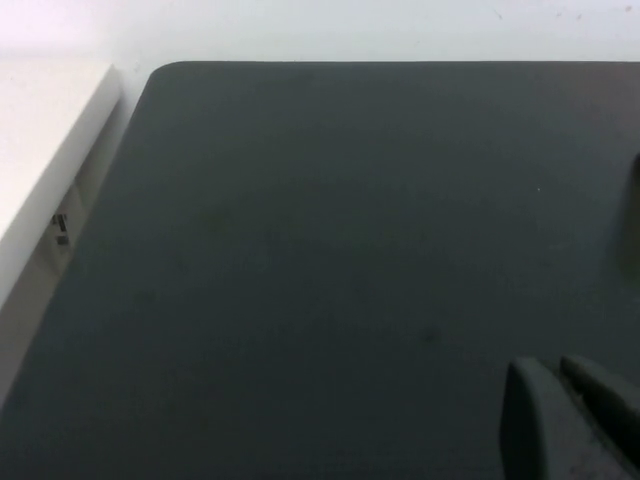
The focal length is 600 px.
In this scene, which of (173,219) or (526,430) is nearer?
(526,430)

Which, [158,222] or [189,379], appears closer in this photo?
[189,379]

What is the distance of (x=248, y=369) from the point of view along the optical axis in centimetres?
30.4

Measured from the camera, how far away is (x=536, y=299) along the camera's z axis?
1.111 feet

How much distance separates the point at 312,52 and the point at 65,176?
0.26m

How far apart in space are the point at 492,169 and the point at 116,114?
37.5 cm

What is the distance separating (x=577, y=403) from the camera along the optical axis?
9.1 cm

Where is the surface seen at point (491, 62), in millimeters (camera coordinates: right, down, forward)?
(163, -172, 564)

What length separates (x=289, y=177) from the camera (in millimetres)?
428

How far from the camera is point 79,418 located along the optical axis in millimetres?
285

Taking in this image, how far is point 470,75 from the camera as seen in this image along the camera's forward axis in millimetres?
545

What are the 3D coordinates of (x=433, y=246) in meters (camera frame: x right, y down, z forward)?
(0.072, -0.001, 0.372)

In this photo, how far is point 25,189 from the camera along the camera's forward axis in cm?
42.4

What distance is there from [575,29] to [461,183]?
10.12 inches

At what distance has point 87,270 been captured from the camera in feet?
1.18

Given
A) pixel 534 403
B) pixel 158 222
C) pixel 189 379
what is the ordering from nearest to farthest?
pixel 534 403 → pixel 189 379 → pixel 158 222

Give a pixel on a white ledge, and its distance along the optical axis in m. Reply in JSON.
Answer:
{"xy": [39, 149], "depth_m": 0.461}

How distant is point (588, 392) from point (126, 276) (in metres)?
0.30
